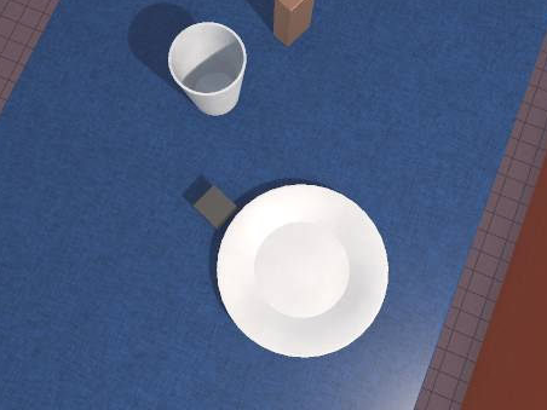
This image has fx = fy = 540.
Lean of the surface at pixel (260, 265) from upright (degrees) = 89
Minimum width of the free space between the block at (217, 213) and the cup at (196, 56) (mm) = 93
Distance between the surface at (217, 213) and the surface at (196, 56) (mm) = 194
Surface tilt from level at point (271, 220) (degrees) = 21
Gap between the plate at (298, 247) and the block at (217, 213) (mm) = 7
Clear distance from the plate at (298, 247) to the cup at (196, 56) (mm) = 117
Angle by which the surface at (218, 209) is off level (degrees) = 1
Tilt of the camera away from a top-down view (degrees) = 9
